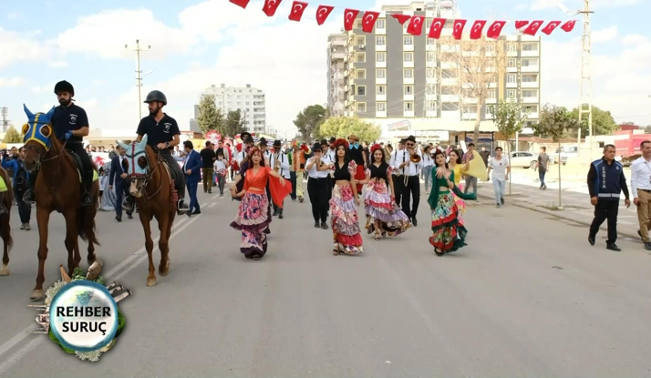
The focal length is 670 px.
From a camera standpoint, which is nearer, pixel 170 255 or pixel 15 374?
pixel 15 374

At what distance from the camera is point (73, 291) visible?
4.20 m

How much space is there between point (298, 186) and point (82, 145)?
1415 cm

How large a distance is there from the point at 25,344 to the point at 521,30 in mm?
17213

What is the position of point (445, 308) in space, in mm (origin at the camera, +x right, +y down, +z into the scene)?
(1288, 1283, 7176)

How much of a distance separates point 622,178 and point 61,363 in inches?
397

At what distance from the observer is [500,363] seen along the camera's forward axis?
209 inches

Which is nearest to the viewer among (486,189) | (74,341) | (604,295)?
(74,341)

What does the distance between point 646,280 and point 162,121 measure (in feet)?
23.0

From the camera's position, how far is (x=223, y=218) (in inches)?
669

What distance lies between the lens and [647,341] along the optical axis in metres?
6.05

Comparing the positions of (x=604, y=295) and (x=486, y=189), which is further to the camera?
(x=486, y=189)

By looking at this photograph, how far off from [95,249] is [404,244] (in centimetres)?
552

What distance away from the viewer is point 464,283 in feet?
28.2

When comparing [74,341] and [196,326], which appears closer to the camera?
[74,341]

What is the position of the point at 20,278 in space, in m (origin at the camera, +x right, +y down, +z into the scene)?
(-4.05, 1.19, 8.87)

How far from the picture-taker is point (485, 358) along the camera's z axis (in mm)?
5457

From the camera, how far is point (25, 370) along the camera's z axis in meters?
5.16

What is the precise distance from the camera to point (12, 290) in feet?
26.6

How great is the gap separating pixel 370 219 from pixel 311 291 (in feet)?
17.6

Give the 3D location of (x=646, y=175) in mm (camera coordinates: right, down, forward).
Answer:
(5696, -242, 11836)

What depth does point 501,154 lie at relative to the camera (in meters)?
20.9

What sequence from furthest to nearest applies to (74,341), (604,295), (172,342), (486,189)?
1. (486,189)
2. (604,295)
3. (172,342)
4. (74,341)
